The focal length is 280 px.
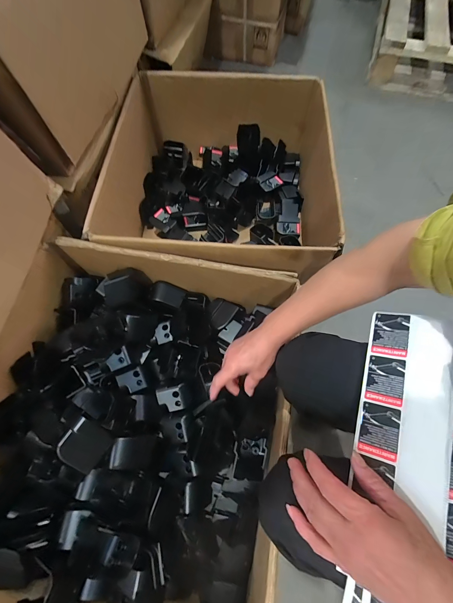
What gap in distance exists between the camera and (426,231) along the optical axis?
0.840ft

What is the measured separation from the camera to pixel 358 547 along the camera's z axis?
0.221 metres

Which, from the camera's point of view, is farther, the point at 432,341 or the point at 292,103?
the point at 292,103

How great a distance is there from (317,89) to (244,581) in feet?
3.813

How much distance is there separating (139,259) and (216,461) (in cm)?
42.0

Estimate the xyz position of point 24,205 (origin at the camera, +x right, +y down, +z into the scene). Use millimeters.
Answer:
(-377, -180, 520)

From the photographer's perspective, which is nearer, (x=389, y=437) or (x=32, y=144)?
(x=389, y=437)

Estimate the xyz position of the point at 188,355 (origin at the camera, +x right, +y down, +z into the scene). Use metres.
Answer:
(-0.086, 0.123, 0.632)

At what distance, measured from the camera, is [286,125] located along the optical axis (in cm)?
90.4

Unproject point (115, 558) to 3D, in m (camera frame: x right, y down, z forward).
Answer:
(-0.172, 0.398, 0.431)

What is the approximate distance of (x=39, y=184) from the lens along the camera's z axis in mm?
533

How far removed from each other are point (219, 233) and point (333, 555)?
0.746m

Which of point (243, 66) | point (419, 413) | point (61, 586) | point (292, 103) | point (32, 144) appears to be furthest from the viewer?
point (243, 66)

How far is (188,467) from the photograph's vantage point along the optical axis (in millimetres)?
532

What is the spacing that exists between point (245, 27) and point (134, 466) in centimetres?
161.5

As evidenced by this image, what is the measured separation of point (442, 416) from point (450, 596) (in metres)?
0.134

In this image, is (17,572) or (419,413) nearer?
(419,413)

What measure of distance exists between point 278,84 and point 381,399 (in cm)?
87.5

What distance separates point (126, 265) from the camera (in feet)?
1.983

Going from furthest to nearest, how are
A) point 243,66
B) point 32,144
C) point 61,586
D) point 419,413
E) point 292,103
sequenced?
point 243,66 → point 292,103 → point 32,144 → point 61,586 → point 419,413

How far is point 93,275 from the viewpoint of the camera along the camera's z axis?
68.5 cm

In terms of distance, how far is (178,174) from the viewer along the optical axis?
3.062ft

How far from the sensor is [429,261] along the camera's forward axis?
0.257 m
